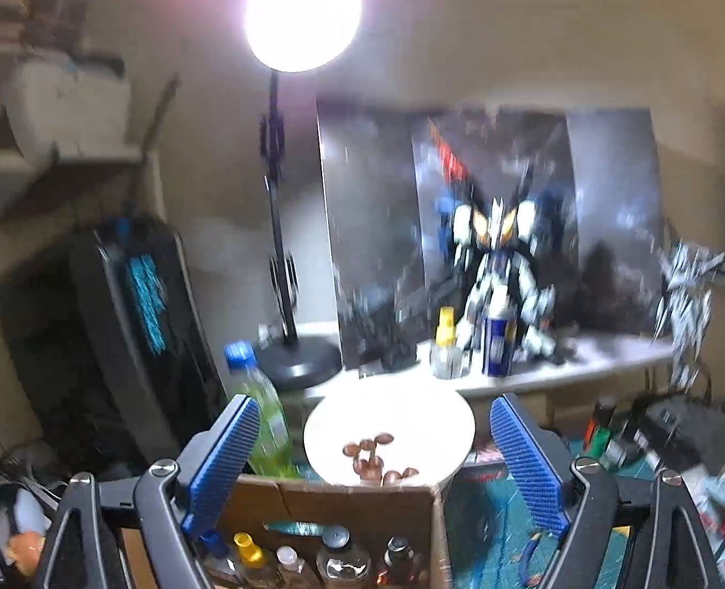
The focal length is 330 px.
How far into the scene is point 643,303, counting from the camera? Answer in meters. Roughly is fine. Approx. 0.40 meters.
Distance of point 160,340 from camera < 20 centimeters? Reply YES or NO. NO.
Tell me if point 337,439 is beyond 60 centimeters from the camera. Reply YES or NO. NO.
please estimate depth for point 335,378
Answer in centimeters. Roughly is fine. Approx. 43 centimeters.
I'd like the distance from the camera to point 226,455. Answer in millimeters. Approx. 81 millimeters.
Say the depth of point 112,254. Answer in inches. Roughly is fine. Approx. 13 inches.
